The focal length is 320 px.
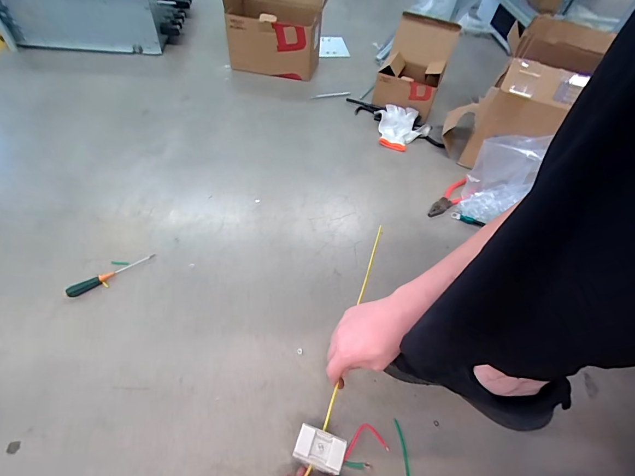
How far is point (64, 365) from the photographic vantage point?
0.49m

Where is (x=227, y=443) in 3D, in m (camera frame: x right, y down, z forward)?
(-0.126, 0.286, 0.445)

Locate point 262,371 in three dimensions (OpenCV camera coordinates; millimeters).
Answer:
(-88, 212, 508)

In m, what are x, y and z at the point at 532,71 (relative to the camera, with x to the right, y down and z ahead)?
(0.441, -0.343, 0.656)

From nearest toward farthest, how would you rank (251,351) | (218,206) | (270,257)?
(251,351), (270,257), (218,206)

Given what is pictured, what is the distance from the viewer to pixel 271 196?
29.06 inches

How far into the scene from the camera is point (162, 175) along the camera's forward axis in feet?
2.50

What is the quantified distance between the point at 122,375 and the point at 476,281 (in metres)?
0.51

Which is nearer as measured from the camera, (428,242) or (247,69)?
(428,242)

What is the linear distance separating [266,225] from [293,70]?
25.13 inches

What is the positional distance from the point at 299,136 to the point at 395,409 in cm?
67.1

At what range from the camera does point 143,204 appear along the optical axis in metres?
0.69

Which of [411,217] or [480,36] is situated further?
[480,36]

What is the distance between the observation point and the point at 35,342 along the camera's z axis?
0.50 meters

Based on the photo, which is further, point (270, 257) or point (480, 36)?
point (480, 36)

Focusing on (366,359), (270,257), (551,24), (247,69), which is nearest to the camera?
(366,359)

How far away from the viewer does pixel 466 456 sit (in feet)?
1.51

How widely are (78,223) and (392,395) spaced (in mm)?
680

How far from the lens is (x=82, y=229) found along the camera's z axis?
25.04 inches

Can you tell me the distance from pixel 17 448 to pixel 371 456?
47.7 centimetres

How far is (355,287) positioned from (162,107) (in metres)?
0.77

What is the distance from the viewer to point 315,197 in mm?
750

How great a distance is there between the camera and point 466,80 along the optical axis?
144.1 centimetres
